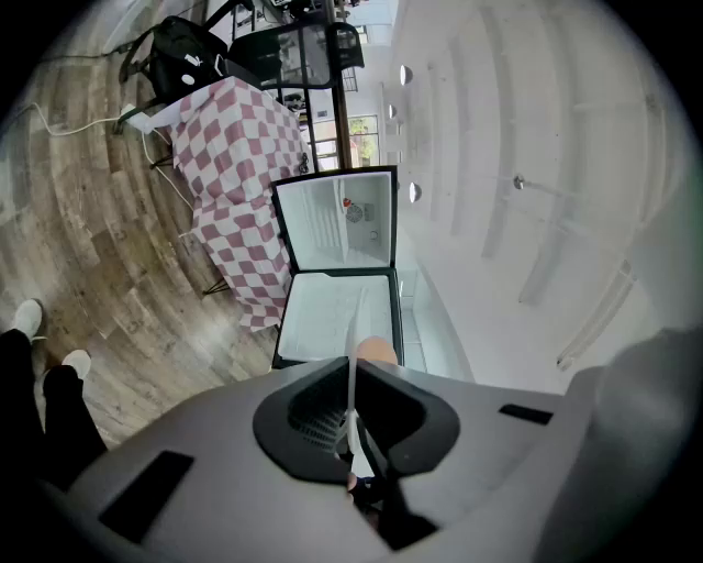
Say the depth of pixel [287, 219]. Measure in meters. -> 0.615 m from the camera.
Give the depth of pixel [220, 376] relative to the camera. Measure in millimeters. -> Depth: 953 mm.
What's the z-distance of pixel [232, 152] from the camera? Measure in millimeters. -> 385 mm or so.
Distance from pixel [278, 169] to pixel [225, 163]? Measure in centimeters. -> The distance is about 23.9 cm.
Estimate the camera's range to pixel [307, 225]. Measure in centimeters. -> Close to 80.1 cm.
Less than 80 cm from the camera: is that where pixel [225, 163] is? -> Yes
